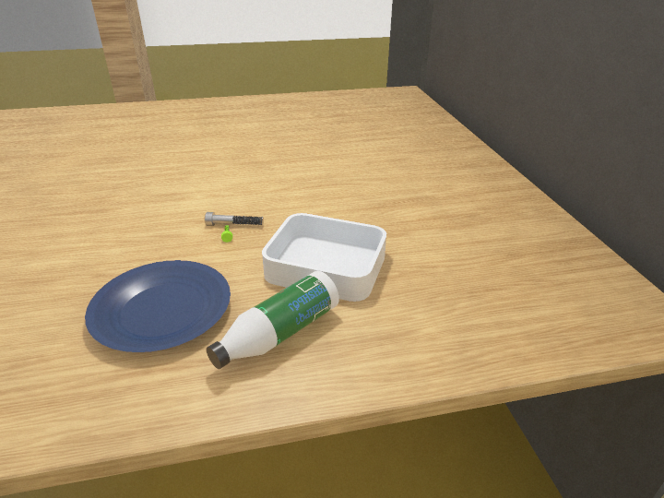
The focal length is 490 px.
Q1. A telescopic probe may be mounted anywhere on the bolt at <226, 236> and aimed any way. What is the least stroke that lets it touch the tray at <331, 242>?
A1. About 8.5 cm.

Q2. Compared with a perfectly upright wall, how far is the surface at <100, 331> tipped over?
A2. About 71°.

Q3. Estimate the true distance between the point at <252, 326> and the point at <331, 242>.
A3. About 27.8 cm.

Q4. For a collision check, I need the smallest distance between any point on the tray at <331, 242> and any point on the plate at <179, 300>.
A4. About 5.8 cm.

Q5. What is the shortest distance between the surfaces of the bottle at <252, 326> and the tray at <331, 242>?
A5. About 0.7 cm.

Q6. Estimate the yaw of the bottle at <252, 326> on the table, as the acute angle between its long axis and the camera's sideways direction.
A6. About 45°.

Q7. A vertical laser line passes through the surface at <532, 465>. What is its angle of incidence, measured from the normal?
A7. About 0°.

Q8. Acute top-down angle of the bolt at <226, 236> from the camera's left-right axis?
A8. About 80°.

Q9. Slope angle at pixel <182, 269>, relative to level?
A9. About 19°.

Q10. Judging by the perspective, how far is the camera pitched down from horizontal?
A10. About 35°.

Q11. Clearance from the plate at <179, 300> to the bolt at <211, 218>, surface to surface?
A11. About 12.1 cm.

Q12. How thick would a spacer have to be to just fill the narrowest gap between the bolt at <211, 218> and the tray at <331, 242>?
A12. About 5.8 cm.

